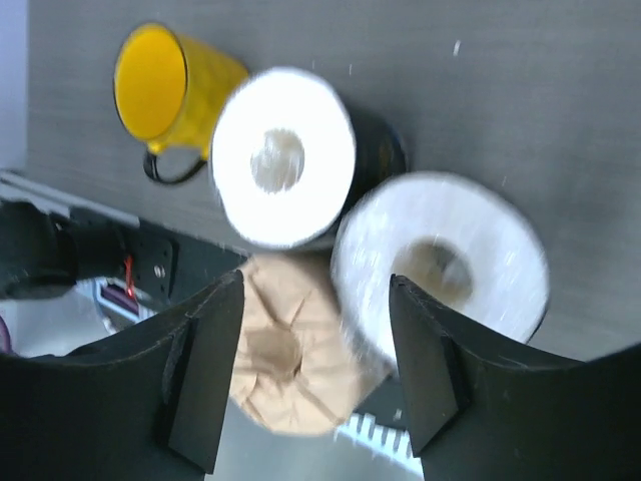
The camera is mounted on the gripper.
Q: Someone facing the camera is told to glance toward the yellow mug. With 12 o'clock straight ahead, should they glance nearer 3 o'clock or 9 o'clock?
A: 3 o'clock.
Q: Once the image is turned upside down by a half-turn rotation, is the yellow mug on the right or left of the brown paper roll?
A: Right.
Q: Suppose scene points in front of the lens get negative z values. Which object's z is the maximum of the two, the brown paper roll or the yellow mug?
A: The brown paper roll.
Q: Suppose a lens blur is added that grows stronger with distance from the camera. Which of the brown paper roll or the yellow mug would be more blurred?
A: The yellow mug.
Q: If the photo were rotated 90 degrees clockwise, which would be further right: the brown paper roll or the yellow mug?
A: The yellow mug.
